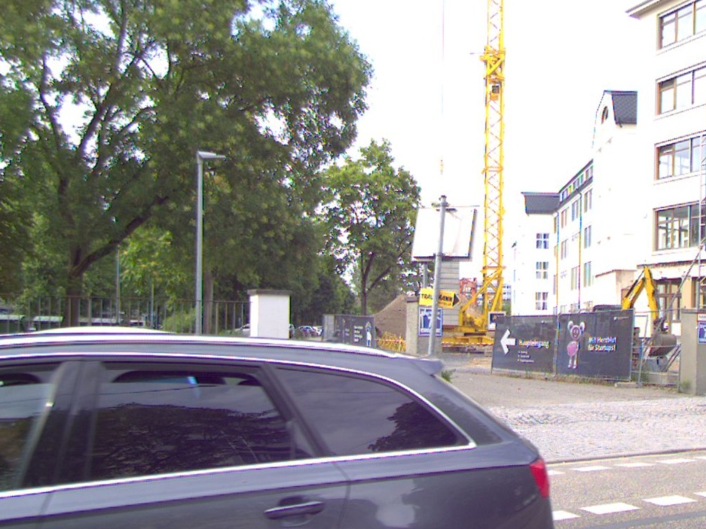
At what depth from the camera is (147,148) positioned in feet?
55.6

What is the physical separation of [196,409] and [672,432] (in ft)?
32.7

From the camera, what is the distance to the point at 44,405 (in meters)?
2.45

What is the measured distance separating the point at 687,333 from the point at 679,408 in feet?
12.9

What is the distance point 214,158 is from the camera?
1716 cm

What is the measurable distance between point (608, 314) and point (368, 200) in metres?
23.6

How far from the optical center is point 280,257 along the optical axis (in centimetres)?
2082

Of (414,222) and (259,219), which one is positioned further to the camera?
(259,219)

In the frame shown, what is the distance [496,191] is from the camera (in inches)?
1669

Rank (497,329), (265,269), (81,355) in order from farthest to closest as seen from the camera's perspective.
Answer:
1. (497,329)
2. (265,269)
3. (81,355)

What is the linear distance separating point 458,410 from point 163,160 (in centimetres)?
1510

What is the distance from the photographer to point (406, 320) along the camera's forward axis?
547 inches

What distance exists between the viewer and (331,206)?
45278 mm

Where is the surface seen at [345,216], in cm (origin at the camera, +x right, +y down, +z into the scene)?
(-34, -267, 4440)

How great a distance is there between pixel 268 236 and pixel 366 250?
2974cm

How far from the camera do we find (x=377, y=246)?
4460cm

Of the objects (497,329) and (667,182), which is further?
(667,182)

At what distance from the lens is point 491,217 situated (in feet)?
138

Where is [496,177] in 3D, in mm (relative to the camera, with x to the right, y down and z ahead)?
(8344, -4800, 42681)

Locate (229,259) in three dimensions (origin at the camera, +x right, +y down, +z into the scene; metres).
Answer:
(-4.29, -0.12, 26.84)

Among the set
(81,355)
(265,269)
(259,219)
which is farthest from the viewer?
(265,269)

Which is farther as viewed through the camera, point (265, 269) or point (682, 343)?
point (265, 269)

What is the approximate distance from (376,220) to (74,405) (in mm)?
43213
